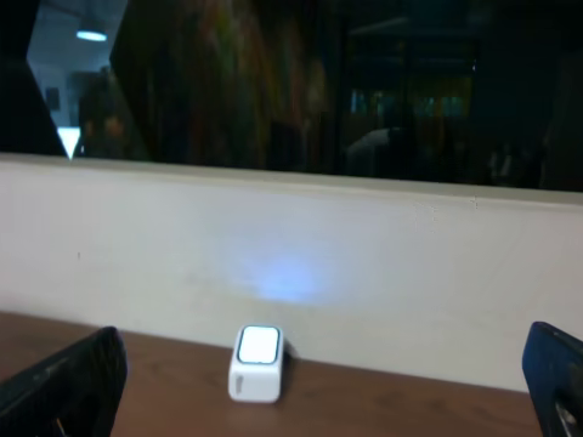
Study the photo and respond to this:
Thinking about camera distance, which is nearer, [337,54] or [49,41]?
[337,54]

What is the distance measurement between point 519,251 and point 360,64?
1.443 ft

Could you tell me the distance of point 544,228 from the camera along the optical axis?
638 millimetres

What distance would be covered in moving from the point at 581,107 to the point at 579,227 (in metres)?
0.208

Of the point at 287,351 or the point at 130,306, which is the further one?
the point at 130,306

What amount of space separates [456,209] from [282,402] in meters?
0.455

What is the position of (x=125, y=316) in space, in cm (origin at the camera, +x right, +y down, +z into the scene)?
(-37.2, 22.0, 91.3)

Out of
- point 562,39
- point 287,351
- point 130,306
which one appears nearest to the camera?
point 562,39

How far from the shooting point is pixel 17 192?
912 mm

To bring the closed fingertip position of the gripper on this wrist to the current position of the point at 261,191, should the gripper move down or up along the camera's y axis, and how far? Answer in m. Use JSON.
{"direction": "up", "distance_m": 0.087}

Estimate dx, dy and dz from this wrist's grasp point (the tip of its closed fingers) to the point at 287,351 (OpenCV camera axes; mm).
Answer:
(-14, 242, 729)

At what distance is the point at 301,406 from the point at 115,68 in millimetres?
762

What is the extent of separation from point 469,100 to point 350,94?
0.706 feet

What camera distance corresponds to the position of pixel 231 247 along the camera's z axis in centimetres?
80.1

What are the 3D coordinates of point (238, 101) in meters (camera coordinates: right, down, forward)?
(-0.103, -0.233, 0.791)

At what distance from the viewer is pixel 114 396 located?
0.293 feet

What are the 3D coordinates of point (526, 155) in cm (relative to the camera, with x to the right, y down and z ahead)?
(42.4, -11.3, 67.8)

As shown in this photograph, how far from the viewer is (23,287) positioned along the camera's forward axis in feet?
3.200

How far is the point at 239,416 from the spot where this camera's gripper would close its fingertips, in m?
0.645

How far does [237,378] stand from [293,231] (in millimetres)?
277

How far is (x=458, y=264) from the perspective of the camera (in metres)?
0.691

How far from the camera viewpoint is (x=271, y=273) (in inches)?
31.18

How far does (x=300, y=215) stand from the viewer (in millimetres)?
748

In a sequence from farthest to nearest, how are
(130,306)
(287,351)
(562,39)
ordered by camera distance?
(130,306) > (287,351) > (562,39)

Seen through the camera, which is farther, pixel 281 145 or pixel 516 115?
pixel 281 145

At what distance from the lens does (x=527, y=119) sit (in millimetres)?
665

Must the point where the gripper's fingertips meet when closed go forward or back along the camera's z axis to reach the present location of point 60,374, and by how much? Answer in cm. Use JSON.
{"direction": "back", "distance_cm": 1.9}
